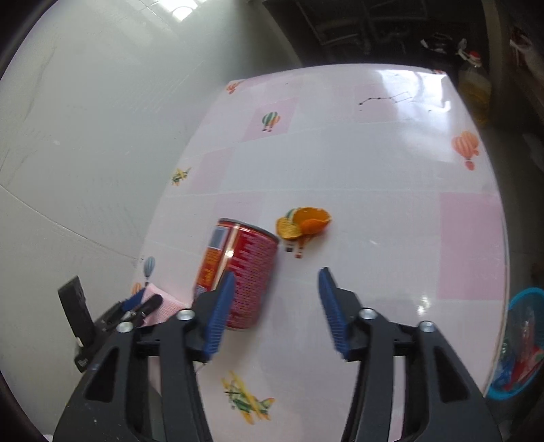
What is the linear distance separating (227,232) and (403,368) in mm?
184

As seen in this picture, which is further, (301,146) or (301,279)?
(301,146)

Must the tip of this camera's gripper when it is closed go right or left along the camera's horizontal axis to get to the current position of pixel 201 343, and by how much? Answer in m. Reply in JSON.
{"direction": "left", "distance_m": 0.029}

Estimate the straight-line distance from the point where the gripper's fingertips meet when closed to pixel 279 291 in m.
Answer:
0.073

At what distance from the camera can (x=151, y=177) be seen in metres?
0.435

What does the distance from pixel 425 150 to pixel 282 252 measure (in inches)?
7.49

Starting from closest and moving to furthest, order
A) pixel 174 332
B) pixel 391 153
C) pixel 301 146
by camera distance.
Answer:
pixel 174 332 < pixel 391 153 < pixel 301 146

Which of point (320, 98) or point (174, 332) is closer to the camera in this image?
point (174, 332)

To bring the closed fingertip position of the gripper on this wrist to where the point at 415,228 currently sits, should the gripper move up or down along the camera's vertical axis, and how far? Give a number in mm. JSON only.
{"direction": "up", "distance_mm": 32}

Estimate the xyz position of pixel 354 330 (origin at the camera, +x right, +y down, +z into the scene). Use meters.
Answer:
(0.030, 0.042, 0.070)

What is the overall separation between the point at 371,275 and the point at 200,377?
0.752 ft

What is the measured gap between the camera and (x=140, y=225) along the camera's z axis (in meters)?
0.425

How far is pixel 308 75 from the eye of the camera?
0.336 metres

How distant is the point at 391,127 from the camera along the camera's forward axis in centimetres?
20.2

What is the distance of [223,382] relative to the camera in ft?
0.582

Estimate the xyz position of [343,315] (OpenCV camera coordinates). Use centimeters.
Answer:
(2.7, 3.7, 7.7)

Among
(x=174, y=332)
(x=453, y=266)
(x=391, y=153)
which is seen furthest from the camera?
(x=391, y=153)

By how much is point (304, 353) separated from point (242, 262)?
97 mm

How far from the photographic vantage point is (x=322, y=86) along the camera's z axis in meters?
0.299

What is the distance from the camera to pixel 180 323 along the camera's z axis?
67 mm

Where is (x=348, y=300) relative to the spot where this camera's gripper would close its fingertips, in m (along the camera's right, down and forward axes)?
(0.031, -0.001, -0.042)

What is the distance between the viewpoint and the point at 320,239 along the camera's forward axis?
19.7cm

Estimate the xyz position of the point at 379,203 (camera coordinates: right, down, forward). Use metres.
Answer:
(0.095, -0.019, 0.179)

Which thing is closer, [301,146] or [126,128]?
[301,146]

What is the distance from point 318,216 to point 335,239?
2.6cm

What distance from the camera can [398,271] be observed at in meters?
0.147

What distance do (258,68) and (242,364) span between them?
36.60 inches
